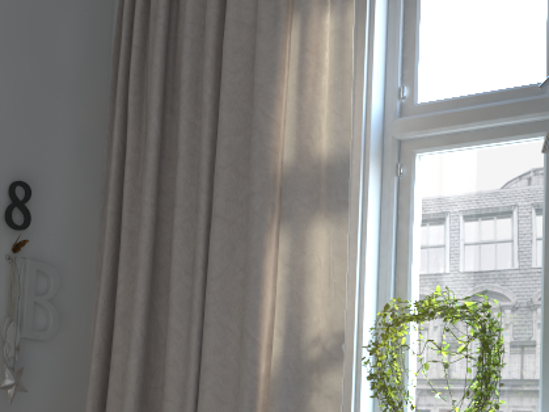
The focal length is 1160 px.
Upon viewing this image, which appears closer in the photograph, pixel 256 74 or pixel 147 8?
pixel 256 74

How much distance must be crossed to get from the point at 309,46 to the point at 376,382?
2.92 feet

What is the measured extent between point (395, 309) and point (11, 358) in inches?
44.6

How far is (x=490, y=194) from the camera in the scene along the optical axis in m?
3.09

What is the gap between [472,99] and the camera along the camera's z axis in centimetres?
316

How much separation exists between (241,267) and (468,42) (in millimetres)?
861

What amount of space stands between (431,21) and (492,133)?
1.32 ft

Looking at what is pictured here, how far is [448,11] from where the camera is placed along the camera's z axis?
3284 millimetres

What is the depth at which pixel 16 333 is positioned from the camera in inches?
133

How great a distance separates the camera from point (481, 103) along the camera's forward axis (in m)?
3.14

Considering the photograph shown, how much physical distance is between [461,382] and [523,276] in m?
0.32

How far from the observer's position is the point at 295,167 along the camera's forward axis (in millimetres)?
3014

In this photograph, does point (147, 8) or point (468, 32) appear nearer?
point (468, 32)

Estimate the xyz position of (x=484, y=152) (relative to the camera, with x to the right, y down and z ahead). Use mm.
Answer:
(548, -136, 3132)

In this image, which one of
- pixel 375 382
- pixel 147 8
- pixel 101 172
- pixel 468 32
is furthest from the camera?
pixel 101 172

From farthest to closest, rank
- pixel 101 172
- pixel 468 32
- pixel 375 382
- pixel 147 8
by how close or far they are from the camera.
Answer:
pixel 101 172 → pixel 147 8 → pixel 468 32 → pixel 375 382

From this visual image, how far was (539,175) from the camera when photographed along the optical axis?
303 cm

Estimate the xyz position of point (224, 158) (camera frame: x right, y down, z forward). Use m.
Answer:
(-0.14, -0.13, 3.15)

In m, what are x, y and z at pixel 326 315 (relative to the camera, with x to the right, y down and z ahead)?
(0.13, 0.27, 2.91)

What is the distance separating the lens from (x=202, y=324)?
3099 mm

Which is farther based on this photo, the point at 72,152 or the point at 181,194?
the point at 72,152

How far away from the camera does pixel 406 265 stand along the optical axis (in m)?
3.17

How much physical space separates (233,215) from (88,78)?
3.10 feet
